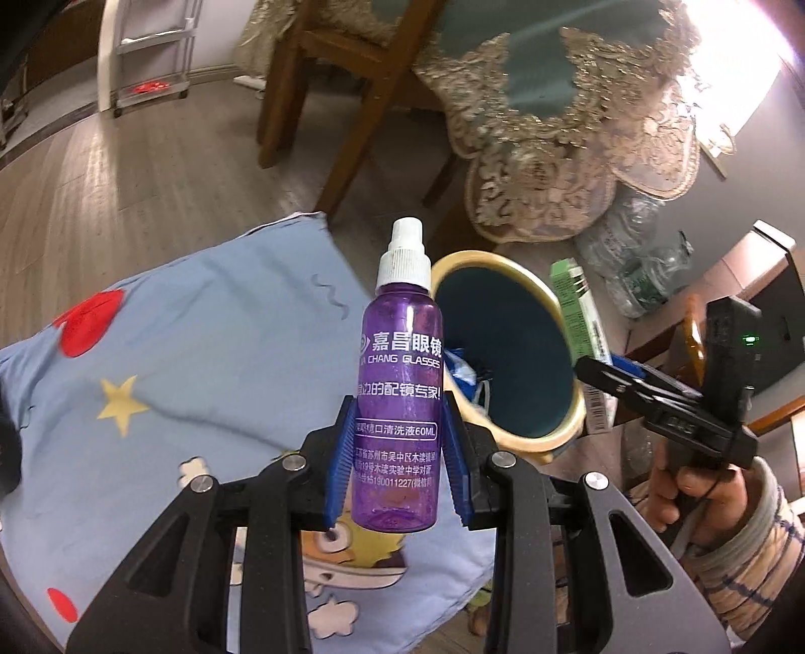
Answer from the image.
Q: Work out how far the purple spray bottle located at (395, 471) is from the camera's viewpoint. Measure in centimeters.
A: around 9.5 centimeters
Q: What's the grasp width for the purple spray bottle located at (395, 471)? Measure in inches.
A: around 1.1 inches
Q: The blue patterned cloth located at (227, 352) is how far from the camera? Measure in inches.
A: around 9.2 inches
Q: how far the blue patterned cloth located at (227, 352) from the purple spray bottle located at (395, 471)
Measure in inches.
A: around 7.9 inches
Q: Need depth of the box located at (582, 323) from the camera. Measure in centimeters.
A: around 18.7 centimeters
